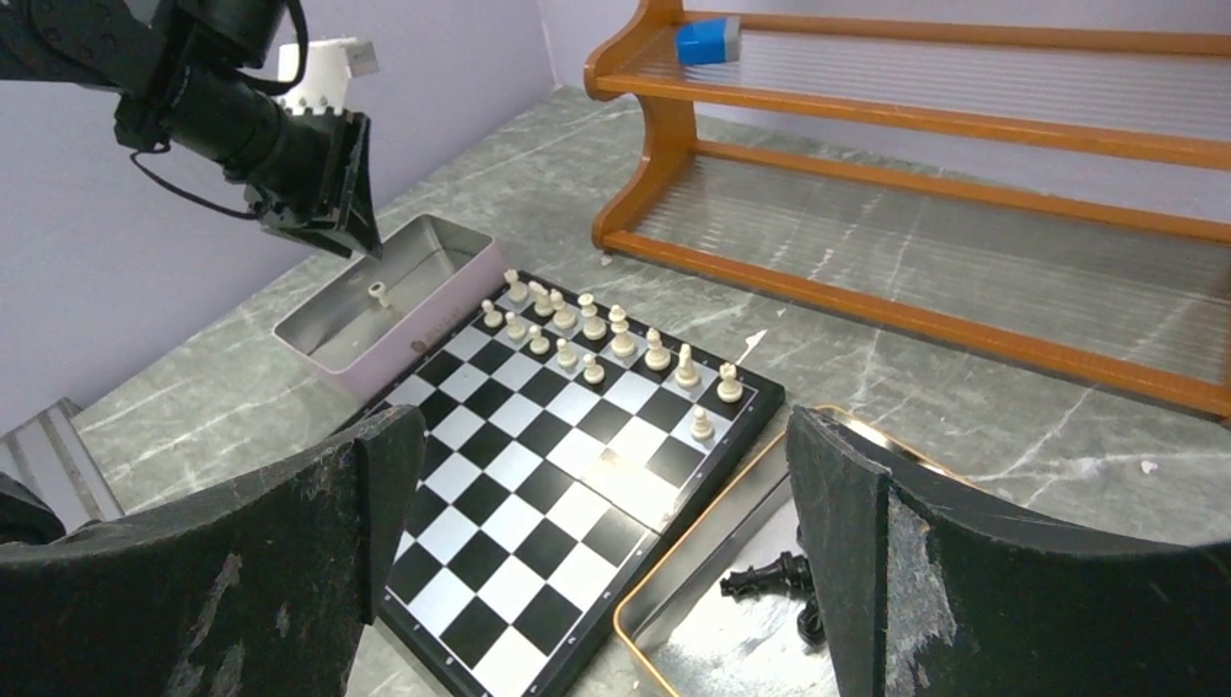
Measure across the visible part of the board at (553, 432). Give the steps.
Physical span ≈ 28.3 cm
Edges: (399, 637), (637, 321)
Apparent span = √((637 - 399)² + (637 - 321)²) = 396 px
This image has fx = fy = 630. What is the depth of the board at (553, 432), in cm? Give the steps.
Distance = focal length · physical span / apparent span = 630 · 28.3 / 396 = 45.0 cm
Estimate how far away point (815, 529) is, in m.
0.126
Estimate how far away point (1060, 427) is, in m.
0.408
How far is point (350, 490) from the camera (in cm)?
11.1
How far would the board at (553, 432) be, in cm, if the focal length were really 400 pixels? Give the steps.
Distance = focal length · physical span / apparent span = 400 · 28.3 / 396 = 28.6 cm
